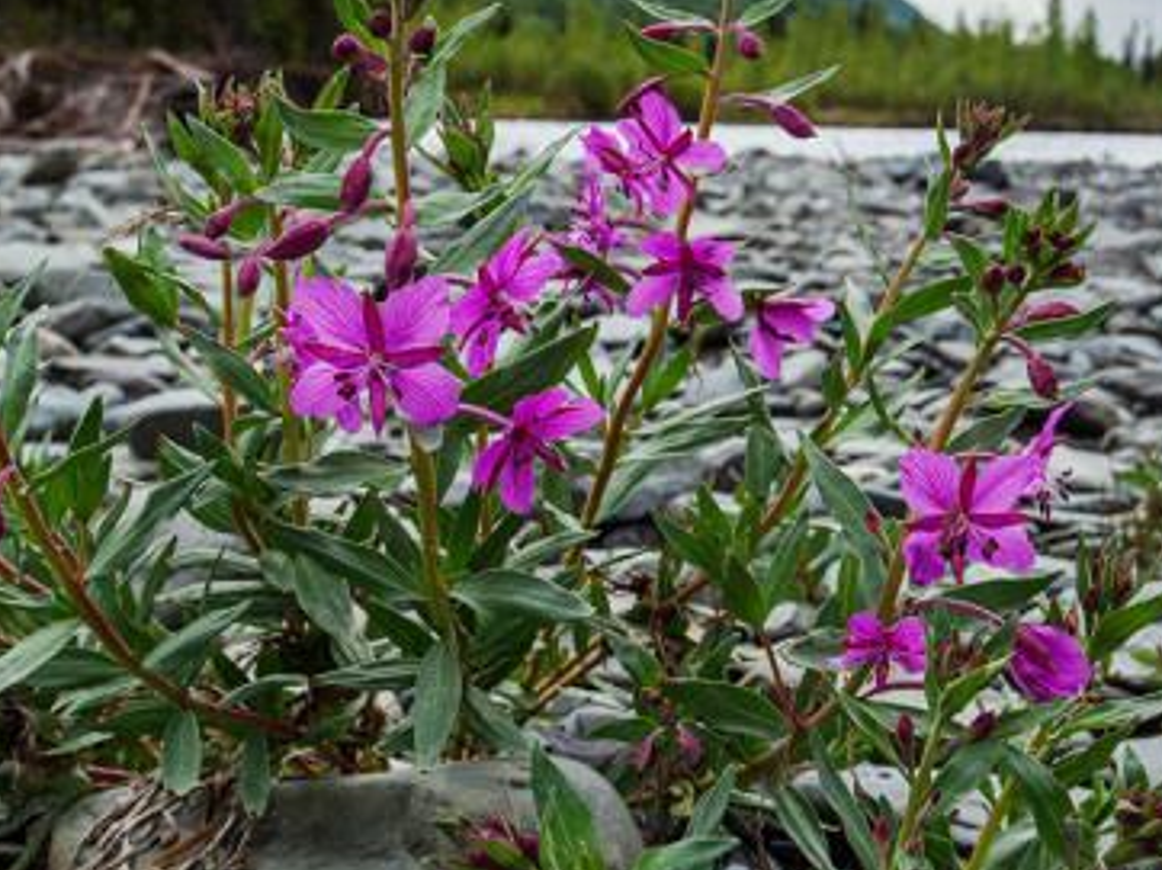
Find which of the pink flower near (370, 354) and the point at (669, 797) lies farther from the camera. My answer is the point at (669, 797).
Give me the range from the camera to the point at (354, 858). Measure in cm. Close to 50.8 cm.
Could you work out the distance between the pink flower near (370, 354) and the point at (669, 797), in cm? Around 24.6 cm, point to point.
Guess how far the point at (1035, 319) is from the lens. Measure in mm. I'd say 465 mm.
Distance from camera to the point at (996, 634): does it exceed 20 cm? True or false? True.
